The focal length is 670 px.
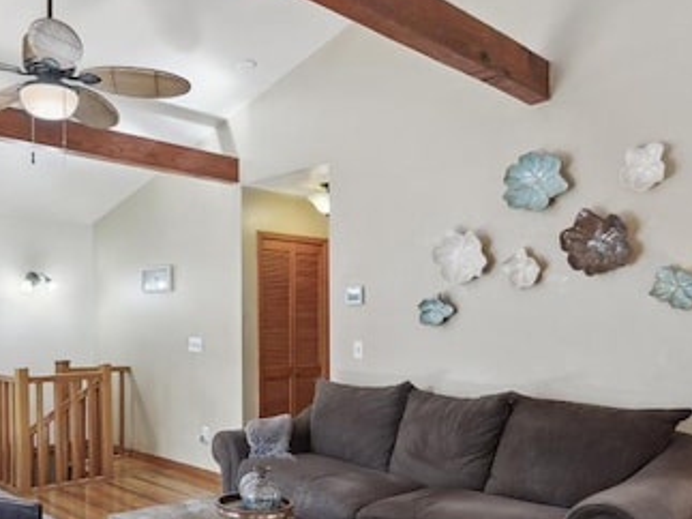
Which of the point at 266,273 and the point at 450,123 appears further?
the point at 266,273

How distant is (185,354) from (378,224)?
2.28 meters

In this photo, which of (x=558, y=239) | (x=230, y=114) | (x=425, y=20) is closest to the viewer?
(x=425, y=20)

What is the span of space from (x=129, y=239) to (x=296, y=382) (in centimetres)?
229

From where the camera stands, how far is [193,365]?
5717 millimetres

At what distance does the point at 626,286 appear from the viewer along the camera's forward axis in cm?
366

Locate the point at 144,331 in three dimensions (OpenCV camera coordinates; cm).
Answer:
(-199, 71, 631)

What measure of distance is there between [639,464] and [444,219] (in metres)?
1.82

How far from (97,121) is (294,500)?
2.13 m

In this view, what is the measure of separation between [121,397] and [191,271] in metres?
1.68

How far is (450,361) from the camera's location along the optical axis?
168 inches

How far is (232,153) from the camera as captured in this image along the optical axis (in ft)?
18.3

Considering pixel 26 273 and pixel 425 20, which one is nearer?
pixel 425 20

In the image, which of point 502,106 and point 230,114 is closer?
point 502,106

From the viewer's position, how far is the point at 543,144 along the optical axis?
13.1ft

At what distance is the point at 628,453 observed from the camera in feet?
10.3

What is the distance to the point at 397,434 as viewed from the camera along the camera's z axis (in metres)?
3.88

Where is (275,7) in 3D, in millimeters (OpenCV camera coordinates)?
(-481, -1593, 4434)

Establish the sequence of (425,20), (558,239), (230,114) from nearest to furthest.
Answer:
(425,20)
(558,239)
(230,114)

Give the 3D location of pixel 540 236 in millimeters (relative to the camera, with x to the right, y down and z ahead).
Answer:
(1036, -104, 3970)

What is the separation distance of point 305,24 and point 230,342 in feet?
8.06

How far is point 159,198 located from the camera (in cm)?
625

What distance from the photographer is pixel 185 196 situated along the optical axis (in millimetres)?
5963
